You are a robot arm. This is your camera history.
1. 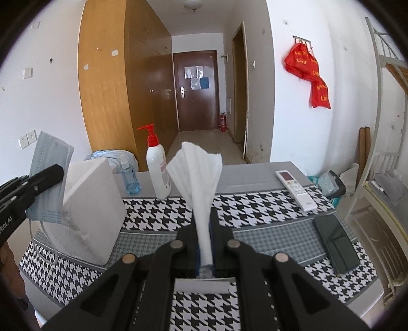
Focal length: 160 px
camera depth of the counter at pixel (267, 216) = 0.33 metres
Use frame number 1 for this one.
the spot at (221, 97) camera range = 3.36 metres
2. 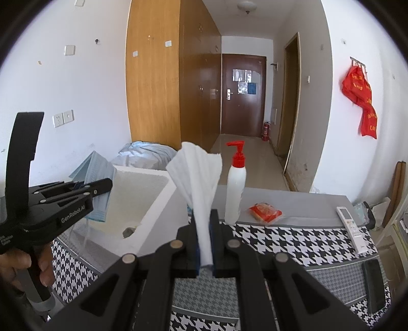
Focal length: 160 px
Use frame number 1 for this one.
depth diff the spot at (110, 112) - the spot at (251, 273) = 1.14 metres
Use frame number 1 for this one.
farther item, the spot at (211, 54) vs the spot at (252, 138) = The spot at (211, 54)
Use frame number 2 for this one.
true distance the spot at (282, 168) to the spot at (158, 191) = 2.31 metres
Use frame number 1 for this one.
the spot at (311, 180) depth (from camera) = 1.41 metres
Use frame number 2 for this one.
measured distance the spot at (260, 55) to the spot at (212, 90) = 1.69 metres
